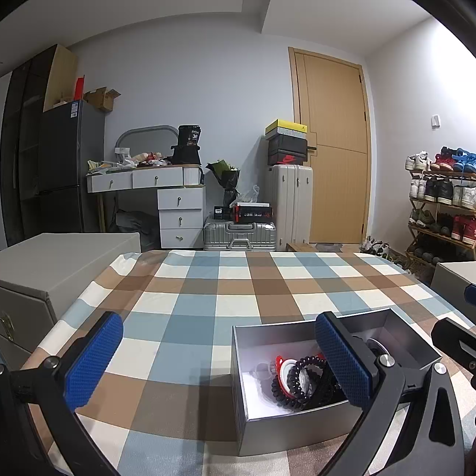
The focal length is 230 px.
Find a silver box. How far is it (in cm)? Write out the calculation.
Position in the image: (221, 235)
Opposite edges: (203, 234), (275, 235)
Size in the image = √((275 − 203)² + (235 − 234)²) = 72 px
Actual size ≈ 46.7 cm
Depth = focal length × actual size / size in the image = 230 × 46.7 / 72 = 149.2 cm
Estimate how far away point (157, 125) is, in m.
1.832
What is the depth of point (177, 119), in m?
1.821
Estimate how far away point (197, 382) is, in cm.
19.4
